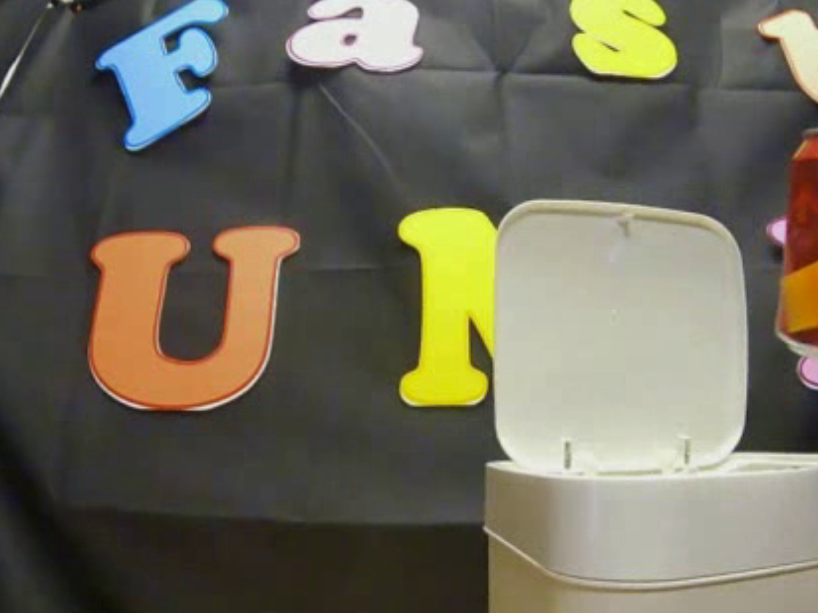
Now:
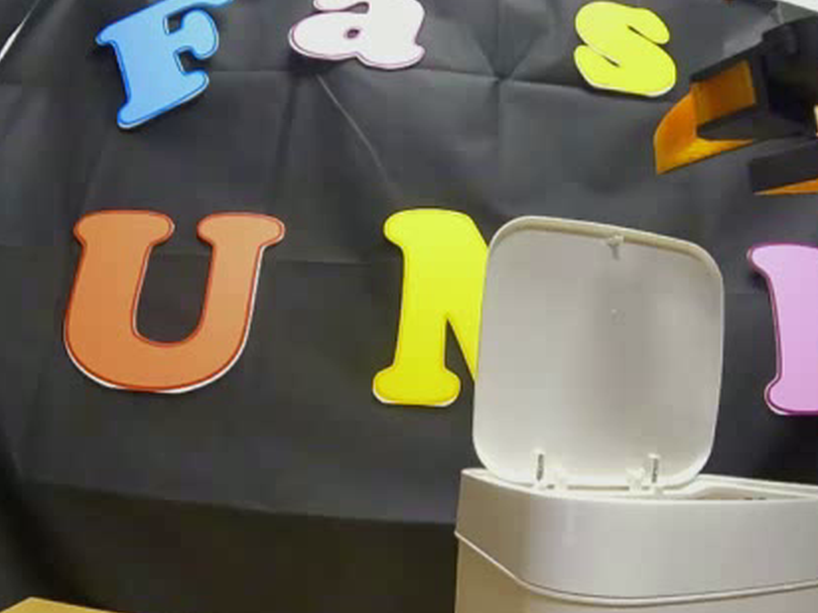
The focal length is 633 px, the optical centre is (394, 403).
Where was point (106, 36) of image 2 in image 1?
[105, 61]
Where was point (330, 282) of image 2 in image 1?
[349, 289]
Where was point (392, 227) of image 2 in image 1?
[406, 229]
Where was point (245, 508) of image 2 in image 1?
[281, 520]
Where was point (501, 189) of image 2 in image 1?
[512, 183]
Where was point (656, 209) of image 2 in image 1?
[669, 191]
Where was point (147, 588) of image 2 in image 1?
[190, 607]
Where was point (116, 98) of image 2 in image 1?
[121, 121]
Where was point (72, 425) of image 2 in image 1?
[103, 448]
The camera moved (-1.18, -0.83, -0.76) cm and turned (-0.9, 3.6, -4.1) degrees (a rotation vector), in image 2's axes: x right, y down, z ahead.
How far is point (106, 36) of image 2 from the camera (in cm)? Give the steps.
Same point in image 1: (105, 61)
Lens distortion: too large to triangulate
Estimated depth ≈ 85.7 cm
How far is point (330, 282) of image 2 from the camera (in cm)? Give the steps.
Same point in image 1: (349, 289)
Lens distortion: too large to triangulate
Estimated depth ≈ 81.4 cm
